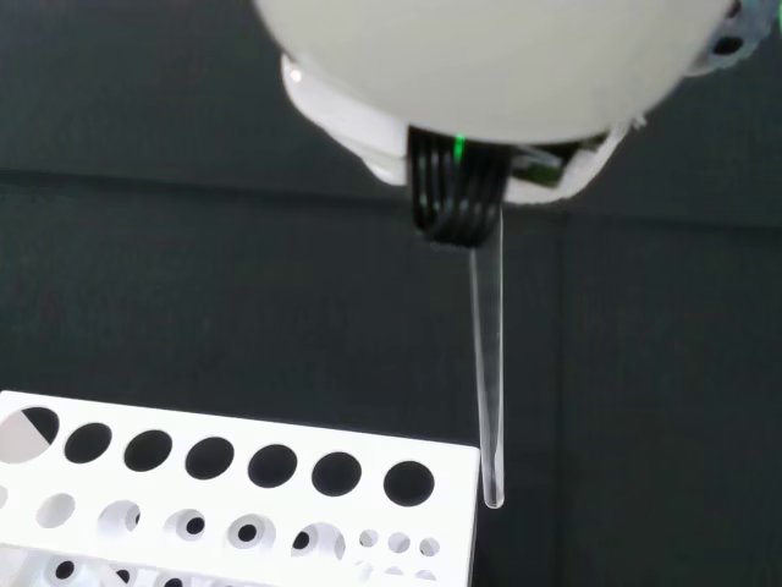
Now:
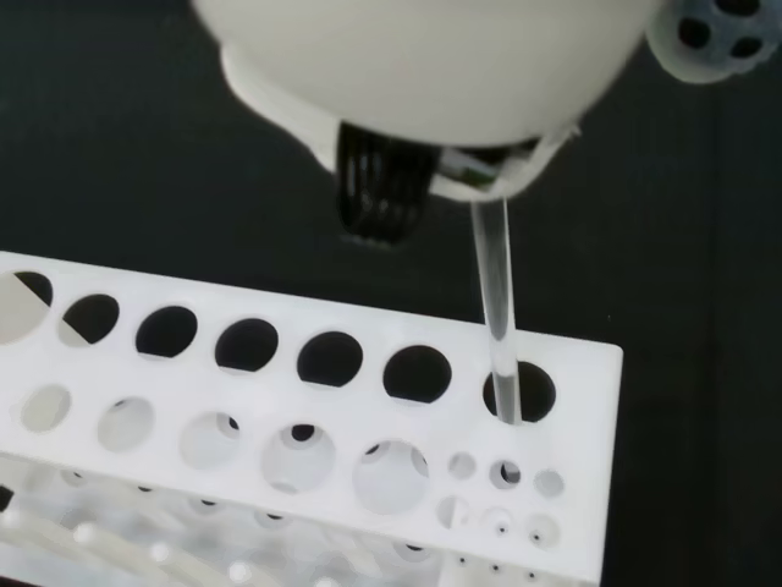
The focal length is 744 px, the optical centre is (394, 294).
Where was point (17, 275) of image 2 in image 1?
[24, 411]
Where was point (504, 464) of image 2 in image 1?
[398, 536]
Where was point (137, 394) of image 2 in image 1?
[127, 497]
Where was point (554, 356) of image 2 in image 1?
[430, 455]
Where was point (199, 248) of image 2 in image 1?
[161, 386]
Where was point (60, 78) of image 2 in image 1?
[42, 247]
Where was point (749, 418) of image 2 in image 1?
[588, 505]
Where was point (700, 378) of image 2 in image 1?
[553, 476]
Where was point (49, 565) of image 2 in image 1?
out of view
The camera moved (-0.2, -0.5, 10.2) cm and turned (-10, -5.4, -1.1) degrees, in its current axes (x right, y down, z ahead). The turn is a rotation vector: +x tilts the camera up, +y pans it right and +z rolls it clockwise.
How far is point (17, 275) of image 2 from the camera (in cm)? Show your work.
Same point in image 1: (24, 411)
Lens distortion: small
Without the rotation = (24, 411) rotated by (10, 5.4, 1.1) degrees = (111, 272)
Parallax in x = 111 - 17 = 94 px
Pixels from centre = 111 - 394 = -283 px
Depth = (focal length · move right - pixels from centre · move ahead) / parallax = (744 · (-0.2) - (-283) · 10.2) / 94 = (-148.8 - (-2886.6)) / 94 = 2737.8 / 94 = 29.1 cm
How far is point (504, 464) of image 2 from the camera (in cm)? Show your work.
Same point in image 1: (398, 536)
Lens distortion: small
Without the rotation = (398, 536) rotated by (10, 5.4, 1.1) degrees = (464, 400)
Parallax in y = 400 - 464 = -64 px
Pixels from centre = 400 - 294 = 106 px
Depth = (focal length · move down - pixels from centre · move ahead) / parallax = (744 · (-0.5) - 106 · 10.2) / (-64) = (-372 - 1081.2) / (-64) = -1453.2 / (-64) = 22.7 cm
